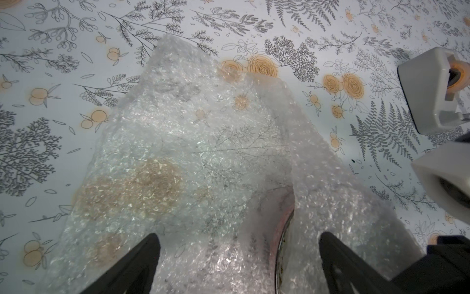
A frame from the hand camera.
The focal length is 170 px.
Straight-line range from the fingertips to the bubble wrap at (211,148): 9.1 centimetres.
